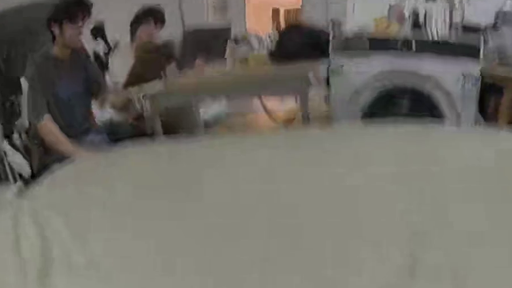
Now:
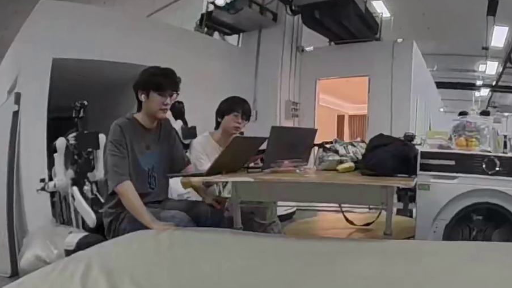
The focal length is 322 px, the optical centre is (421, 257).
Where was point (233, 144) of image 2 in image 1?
[143, 56]
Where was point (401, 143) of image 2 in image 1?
[314, 28]
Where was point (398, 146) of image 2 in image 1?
[310, 31]
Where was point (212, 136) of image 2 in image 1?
[129, 50]
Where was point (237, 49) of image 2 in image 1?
out of view
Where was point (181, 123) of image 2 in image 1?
[102, 43]
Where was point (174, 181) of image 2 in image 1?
[93, 105]
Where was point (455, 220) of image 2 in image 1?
[374, 104]
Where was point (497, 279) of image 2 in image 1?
[389, 157]
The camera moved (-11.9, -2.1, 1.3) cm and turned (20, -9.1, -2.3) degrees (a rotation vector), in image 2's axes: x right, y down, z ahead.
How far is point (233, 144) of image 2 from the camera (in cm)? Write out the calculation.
In image 1: (143, 56)
Lens distortion: too large to triangulate
Depth by eye ~ 112.1 cm
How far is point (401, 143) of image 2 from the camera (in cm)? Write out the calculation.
In image 1: (314, 28)
Lens distortion: too large to triangulate
Depth by eye ~ 121.7 cm
